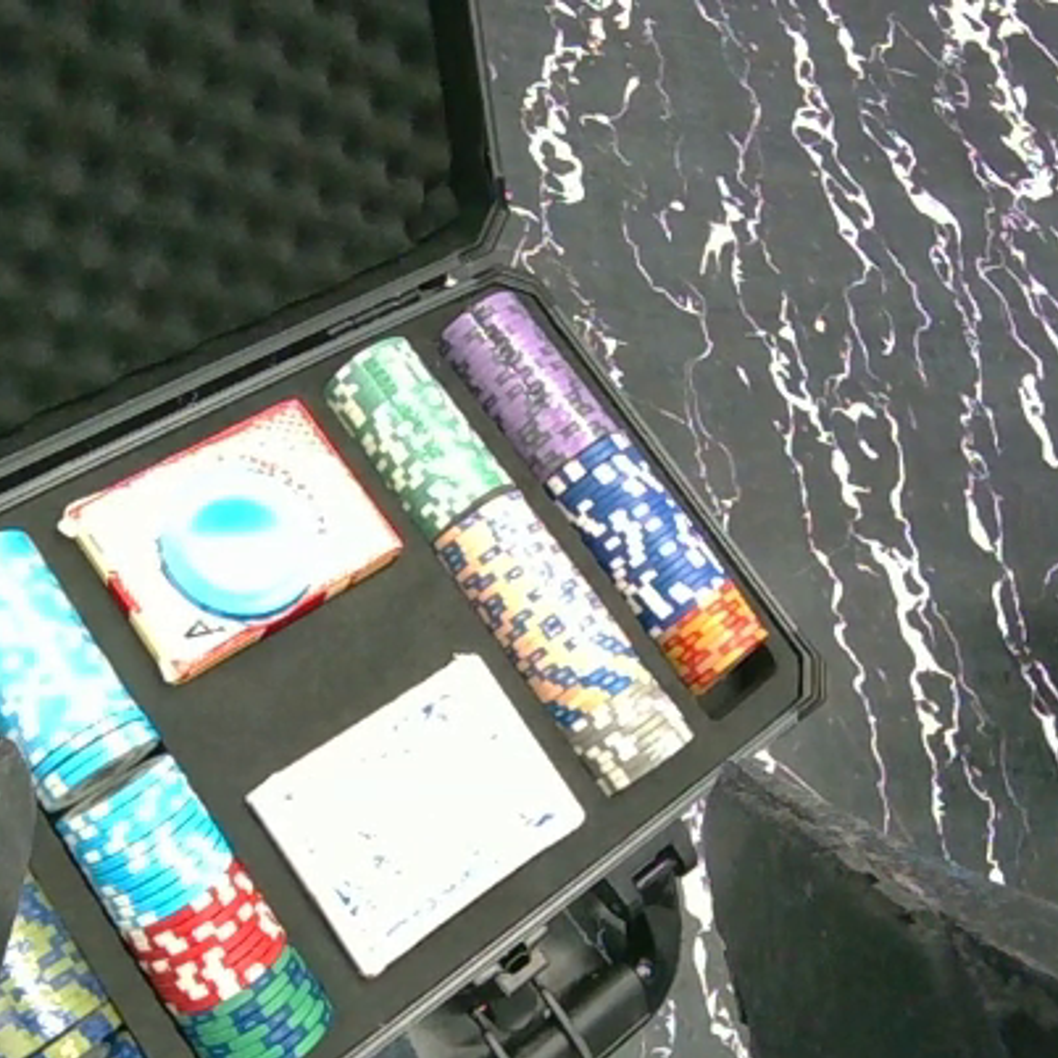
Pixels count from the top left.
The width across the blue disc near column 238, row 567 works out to 4.6 cm.
